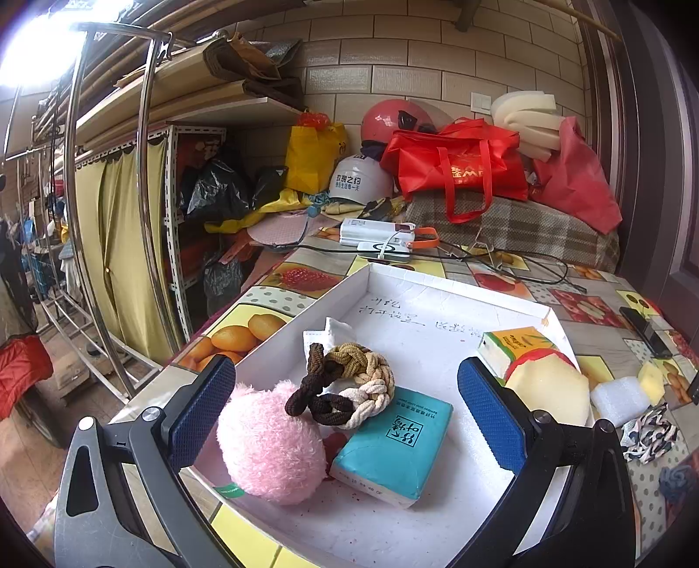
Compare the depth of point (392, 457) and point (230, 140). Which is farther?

point (230, 140)

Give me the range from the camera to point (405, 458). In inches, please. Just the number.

4.7

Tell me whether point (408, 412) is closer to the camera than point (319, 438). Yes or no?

No

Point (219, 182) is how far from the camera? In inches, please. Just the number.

29.9

